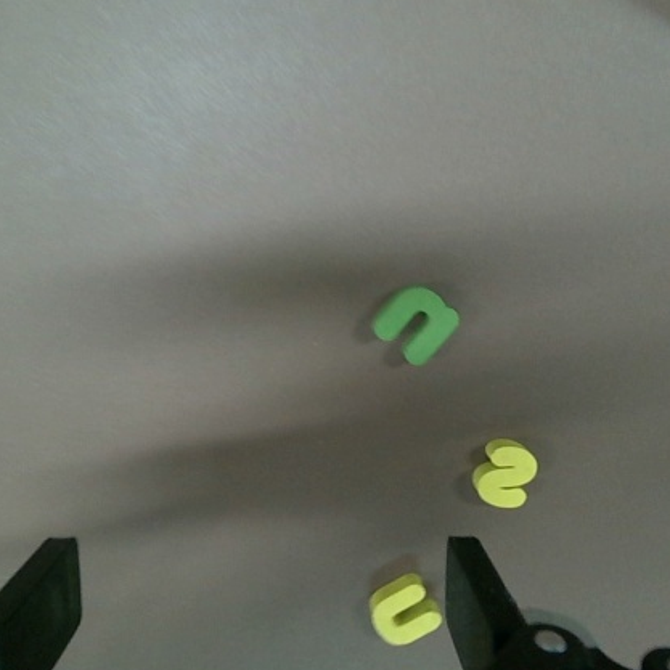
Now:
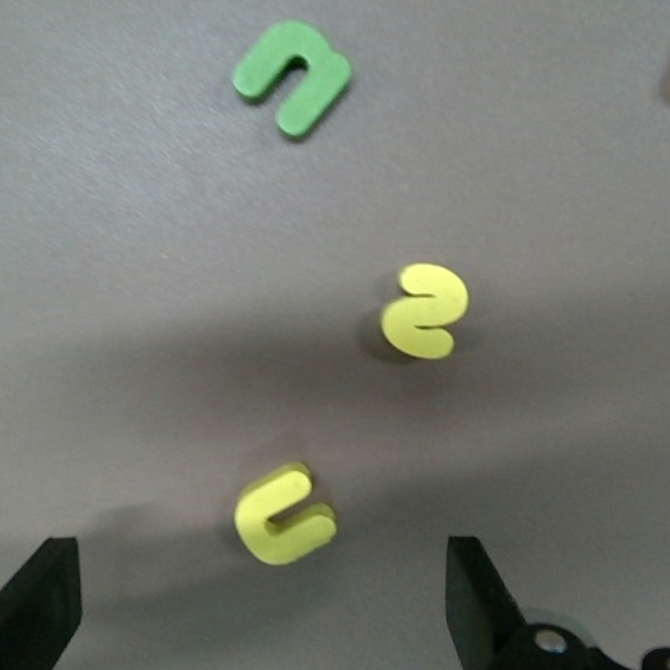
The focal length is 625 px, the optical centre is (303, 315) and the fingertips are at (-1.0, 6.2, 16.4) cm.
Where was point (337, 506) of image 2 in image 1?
[440, 601]
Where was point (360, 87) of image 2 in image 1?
[465, 328]
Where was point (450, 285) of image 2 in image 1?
[525, 459]
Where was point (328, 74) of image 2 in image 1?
[443, 323]
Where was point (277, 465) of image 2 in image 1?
[398, 575]
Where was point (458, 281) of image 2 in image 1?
[531, 457]
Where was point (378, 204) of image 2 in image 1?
[473, 403]
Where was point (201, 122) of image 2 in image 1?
[346, 352]
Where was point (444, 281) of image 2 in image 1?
[521, 457]
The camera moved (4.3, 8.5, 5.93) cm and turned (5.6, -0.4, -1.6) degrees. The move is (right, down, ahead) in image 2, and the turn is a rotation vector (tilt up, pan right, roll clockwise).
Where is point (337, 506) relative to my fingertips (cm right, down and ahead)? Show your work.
Match in image 1: (440, 601)
Lens distortion: small
With the camera's turn undone = (440, 601) rotated by (-5.6, 0.4, 1.6) degrees = (443, 683)
Parallax in y = 683 - 506 = 177 px
Pixels from centre = 683 - 315 = 368 px
Depth = (focal length * move down - pixels from centre * move ahead) / parallax = (625 * 8.5 - 368 * 5.93) / 177 = (5312.5 - 2182.24) / 177 = 3130.26 / 177 = 17.7 cm
Right of the camera = (x - centre x) * depth / focal length = (337 - 303) * 17.7 / 625 = 1.0 cm
Down from the camera = (y - centre y) * depth / focal length = (506 - 315) * 17.7 / 625 = 5.4 cm
From the fingertips = (right, down, depth) - fingertips = (1.0, 5.4, 17.7) - (-1.0, 6.2, 16.4) = (2.0, -0.8, 1.3) cm
Is that point where the fingertips would close? maybe
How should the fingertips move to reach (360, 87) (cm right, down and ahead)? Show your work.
Match in image 1: (465, 328)
Lens distortion: small
With the camera's turn undone = (465, 328) rotated by (-5.6, 0.4, 1.6) degrees = (470, 394)
Parallax in y = 394 - 87 = 307 px
Pixels from centre = 394 - 315 = 79 px
Depth = (focal length * move down - pixels from centre * move ahead) / parallax = (625 * 8.5 - 79 * 5.93) / 307 = (5312.5 - 468.47) / 307 = 4844.03 / 307 = 15.8 cm
Right of the camera = (x - centre x) * depth / focal length = (360 - 303) * 15.8 / 625 = 1.4 cm
Down from the camera = (y - centre y) * depth / focal length = (87 - 315) * 15.8 / 625 = -5.8 cm
From the fingertips = (right, down, depth) - fingertips = (1.4, -5.8, 15.8) - (-1.0, 6.2, 16.4) = (2.4, -12.0, -0.6) cm
Is that point where the fingertips would close? no
